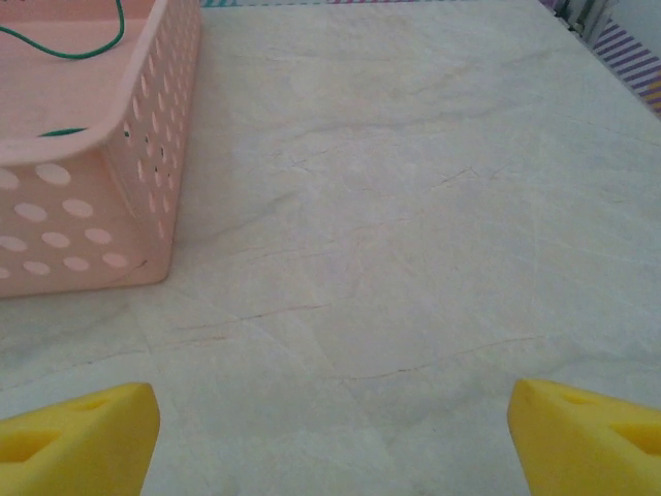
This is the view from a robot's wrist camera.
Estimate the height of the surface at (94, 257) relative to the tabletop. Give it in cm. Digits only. 2.9
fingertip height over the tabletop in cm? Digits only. 5.6
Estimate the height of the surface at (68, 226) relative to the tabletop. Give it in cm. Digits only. 4.9
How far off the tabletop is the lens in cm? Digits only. 15.1
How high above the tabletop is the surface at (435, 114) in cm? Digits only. 0.0
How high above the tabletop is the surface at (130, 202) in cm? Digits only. 5.3
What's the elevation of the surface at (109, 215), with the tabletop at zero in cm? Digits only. 5.1
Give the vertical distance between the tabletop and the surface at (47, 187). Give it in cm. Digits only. 6.8
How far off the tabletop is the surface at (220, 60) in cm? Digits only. 0.0
